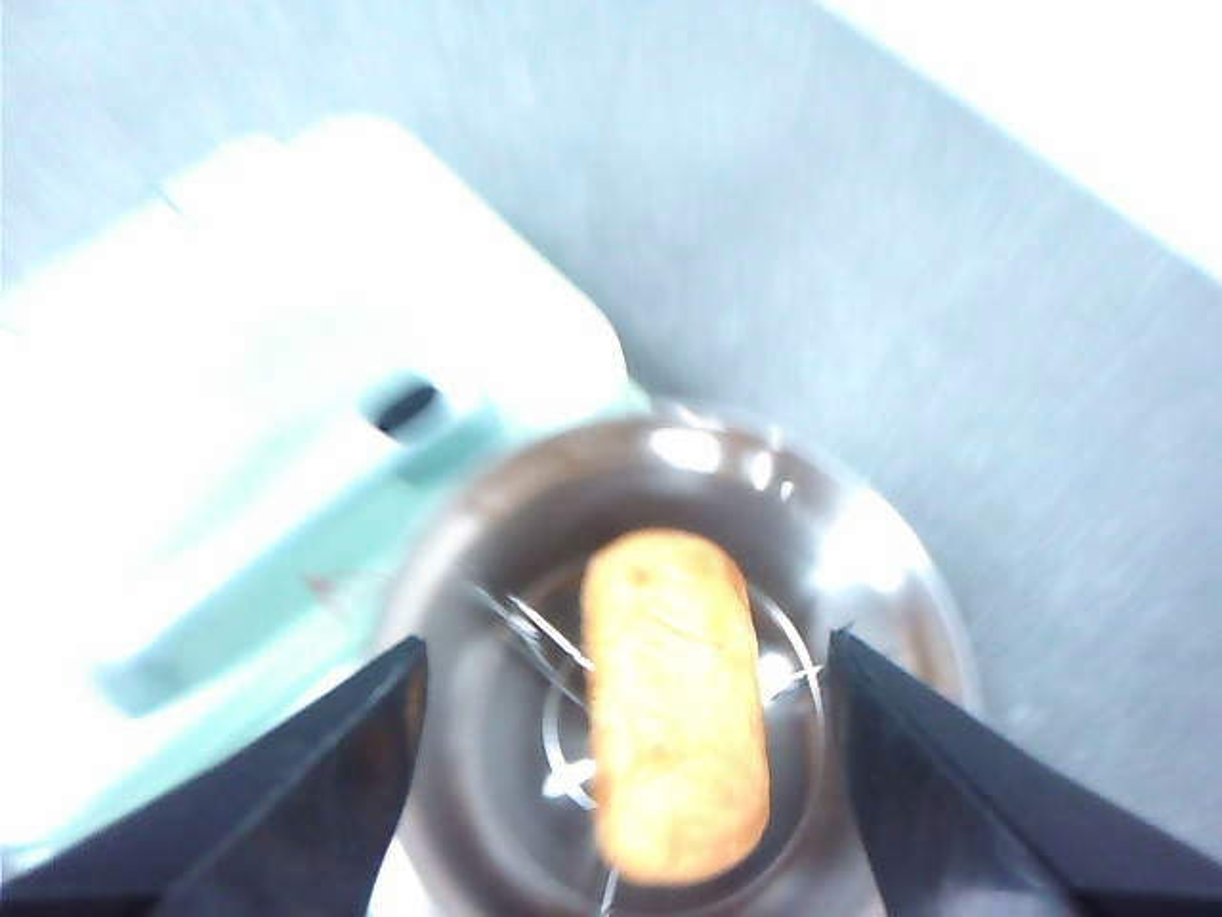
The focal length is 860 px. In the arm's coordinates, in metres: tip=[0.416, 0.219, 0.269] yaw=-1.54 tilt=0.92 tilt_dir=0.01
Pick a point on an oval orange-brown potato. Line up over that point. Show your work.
Oval orange-brown potato: at (669, 705)
Spot straight below the gripper: (614, 801)
Error right in the picture: about 0.014 m
Error up in the picture: about 0.022 m
Picture right, in the arm's axes = (cos(yaw), sin(yaw)) = (cos(-1.54), sin(-1.54)) = (0.031, -1.000)
Picture up, in the arm's axes = (-sin(yaw), cos(yaw)) = (1.000, 0.031)
Move = error right * picture right + error up * picture up = 0.014 * (0.031, -1.000) + 0.022 * (1.000, 0.031) = (0.022, -0.013) m
New position = tip + move = (0.416, 0.219) + (0.022, -0.013) = (0.438, 0.206) m
Length of the move = sqrt(0.022^2 + (-0.013)^2) = 0.026 m
Lined up before the move (within 0.02 m)? 0.026 >= 0.02, so no
